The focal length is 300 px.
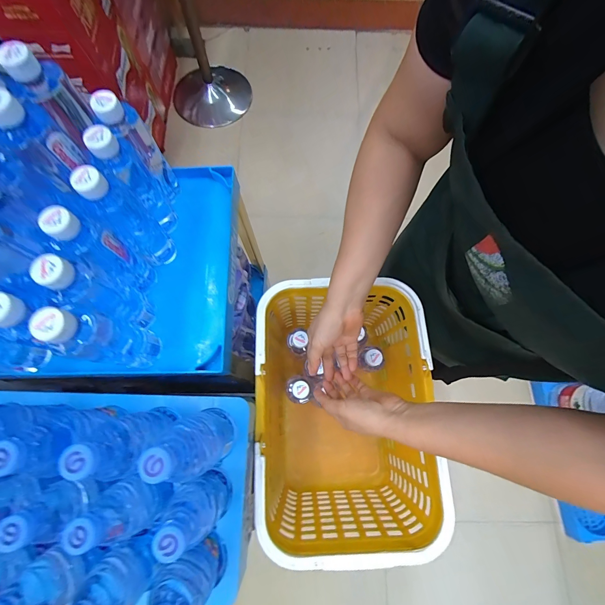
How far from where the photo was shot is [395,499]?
588mm

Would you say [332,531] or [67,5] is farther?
[67,5]

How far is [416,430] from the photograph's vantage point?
13.42 inches

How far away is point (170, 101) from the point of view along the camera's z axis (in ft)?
5.051

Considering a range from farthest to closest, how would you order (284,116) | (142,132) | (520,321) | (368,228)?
(284,116) > (142,132) > (368,228) > (520,321)

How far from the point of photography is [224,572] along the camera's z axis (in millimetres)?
401

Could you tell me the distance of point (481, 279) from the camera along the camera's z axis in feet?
0.917

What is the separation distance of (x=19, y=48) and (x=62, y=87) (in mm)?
40

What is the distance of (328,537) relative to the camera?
0.478m

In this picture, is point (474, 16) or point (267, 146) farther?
point (267, 146)

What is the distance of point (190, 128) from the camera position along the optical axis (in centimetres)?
145.8

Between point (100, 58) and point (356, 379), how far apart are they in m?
1.195

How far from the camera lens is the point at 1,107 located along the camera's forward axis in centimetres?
29.3

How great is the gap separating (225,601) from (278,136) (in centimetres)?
196.7

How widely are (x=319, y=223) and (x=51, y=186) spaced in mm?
1113

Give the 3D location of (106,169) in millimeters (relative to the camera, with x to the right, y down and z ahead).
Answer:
(-234, -158, 361)

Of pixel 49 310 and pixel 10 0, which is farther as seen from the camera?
pixel 10 0

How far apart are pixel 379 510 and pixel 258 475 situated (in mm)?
258

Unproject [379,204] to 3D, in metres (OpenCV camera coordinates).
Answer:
(0.090, -0.114, 0.350)

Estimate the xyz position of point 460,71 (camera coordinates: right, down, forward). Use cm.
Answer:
(9.6, -14.1, 18.5)

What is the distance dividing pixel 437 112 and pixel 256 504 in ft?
1.766

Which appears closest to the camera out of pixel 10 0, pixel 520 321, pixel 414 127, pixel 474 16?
pixel 474 16

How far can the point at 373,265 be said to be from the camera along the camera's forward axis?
1.260 ft
